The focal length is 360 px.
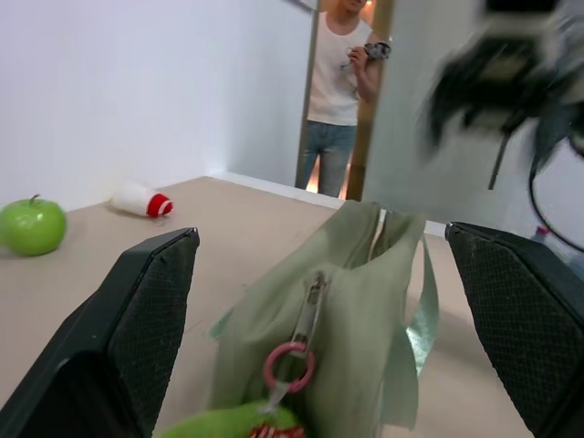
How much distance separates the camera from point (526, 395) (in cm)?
6.8

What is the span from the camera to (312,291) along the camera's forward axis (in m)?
0.180

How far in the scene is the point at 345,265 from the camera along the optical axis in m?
0.225

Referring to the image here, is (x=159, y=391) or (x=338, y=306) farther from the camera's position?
(x=338, y=306)

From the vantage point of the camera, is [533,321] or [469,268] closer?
[533,321]

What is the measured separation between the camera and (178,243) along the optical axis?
0.089 metres

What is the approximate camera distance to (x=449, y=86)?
0.236m

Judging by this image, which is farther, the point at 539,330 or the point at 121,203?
the point at 121,203

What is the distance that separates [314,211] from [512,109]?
0.562m

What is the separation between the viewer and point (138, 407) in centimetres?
6.5

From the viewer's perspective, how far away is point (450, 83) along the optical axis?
23.6 cm

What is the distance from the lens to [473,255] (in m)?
0.091

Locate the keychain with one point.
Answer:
(232,423)

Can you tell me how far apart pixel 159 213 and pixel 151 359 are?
574 millimetres

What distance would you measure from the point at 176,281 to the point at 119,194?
0.606m

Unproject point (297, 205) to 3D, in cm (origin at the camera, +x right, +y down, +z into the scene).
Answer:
(0.8, -3.1, 79.3)

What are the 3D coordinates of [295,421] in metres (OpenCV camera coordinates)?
(0.001, 0.093, 0.165)

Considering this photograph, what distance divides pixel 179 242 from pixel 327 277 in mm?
110
